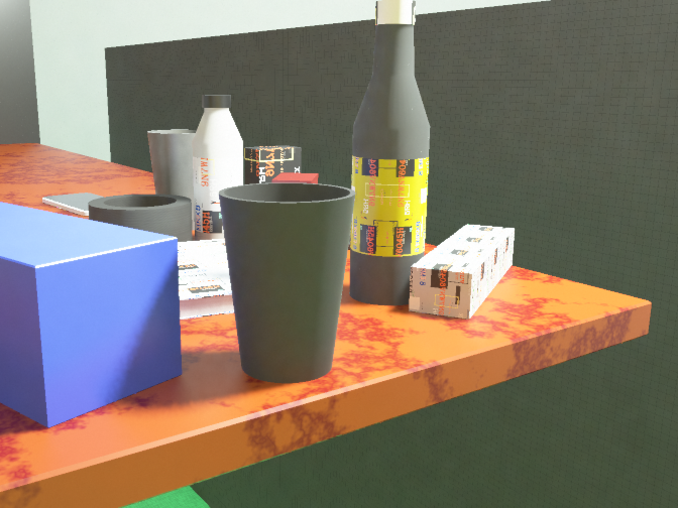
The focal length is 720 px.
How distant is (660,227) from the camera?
0.825 meters

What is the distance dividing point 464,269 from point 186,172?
40.1 cm

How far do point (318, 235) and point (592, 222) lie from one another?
589mm

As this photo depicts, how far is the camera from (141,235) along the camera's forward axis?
41.1 centimetres

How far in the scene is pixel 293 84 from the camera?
135.7cm

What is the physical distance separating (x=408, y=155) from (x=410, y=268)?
0.089 metres

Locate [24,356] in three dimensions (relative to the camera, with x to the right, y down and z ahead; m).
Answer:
(-0.159, 0.052, 0.358)

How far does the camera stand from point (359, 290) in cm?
58.1

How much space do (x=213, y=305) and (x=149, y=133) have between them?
351mm

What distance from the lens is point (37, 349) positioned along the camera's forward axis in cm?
34.9

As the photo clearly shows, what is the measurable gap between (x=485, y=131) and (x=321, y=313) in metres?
0.658

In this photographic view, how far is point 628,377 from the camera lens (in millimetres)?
880

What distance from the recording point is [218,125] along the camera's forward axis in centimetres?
74.2

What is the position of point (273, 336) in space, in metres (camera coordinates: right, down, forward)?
(-0.037, 0.047, 0.411)

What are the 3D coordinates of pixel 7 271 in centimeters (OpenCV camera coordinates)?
(-16.6, 0.9, 35.3)

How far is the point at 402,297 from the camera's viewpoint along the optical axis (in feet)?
1.883

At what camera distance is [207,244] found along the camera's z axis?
27.73 inches
